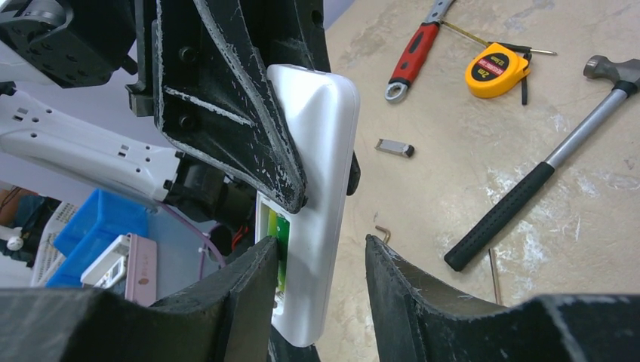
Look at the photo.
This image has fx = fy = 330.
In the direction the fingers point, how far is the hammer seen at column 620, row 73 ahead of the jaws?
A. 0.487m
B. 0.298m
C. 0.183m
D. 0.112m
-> C
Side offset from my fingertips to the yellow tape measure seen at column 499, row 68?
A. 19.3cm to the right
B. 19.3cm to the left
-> A
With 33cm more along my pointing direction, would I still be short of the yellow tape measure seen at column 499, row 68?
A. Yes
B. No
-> B
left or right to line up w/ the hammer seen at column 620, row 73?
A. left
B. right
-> B
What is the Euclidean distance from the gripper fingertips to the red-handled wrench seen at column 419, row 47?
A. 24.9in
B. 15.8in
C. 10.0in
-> B
